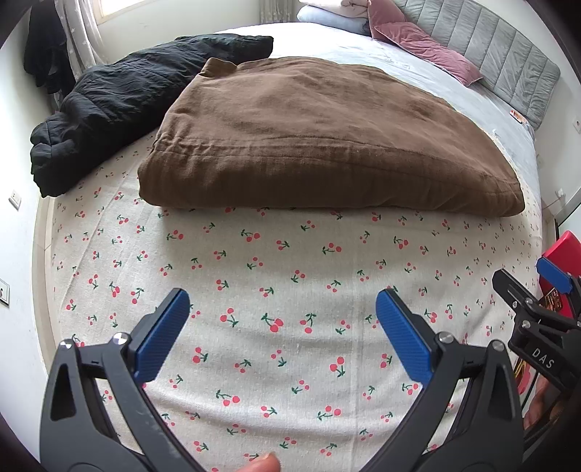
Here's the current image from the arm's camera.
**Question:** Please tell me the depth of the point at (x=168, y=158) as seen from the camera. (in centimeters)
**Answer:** 19.0

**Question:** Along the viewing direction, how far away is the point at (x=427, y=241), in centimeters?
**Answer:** 21.4

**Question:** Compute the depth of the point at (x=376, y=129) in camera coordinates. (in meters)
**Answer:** 0.223

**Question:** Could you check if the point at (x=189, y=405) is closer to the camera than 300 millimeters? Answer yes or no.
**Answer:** yes

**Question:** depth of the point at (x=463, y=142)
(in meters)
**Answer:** 0.252

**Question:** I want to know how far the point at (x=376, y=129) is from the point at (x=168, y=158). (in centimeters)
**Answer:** 22.6

